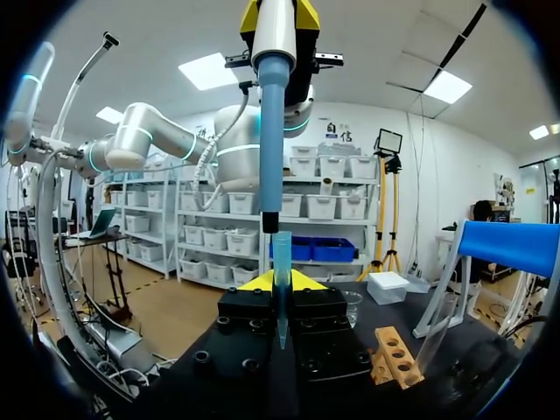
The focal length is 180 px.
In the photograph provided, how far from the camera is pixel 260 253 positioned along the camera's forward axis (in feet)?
6.108

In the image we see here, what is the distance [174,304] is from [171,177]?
66.09 inches

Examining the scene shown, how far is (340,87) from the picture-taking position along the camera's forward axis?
6.445 feet

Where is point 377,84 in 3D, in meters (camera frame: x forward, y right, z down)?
(1.751, 1.189, -1.519)

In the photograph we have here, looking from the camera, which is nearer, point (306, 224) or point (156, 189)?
point (306, 224)

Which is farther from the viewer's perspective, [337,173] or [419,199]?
[419,199]

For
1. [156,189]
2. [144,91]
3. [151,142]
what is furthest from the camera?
[156,189]

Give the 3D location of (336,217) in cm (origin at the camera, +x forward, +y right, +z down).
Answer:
(187.2, 55.1, 13.4)

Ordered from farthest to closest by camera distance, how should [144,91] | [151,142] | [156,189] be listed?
1. [156,189]
2. [144,91]
3. [151,142]

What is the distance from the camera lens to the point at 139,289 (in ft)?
5.012

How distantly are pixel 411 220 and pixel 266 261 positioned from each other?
2.004m

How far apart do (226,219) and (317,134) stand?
168.9 centimetres

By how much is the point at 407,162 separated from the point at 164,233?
11.434 feet

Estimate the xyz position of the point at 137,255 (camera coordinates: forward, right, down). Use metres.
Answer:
(2.246, -2.391, 0.844)

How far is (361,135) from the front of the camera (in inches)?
89.70

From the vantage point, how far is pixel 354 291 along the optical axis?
56.0 centimetres

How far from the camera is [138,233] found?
226.1cm

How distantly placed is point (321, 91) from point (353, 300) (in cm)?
251.0

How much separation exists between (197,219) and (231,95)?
1884 millimetres

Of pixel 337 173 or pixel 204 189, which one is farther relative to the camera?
pixel 204 189

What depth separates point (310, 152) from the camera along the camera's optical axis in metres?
1.944

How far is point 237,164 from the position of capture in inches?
12.79

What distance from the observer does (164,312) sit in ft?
4.150
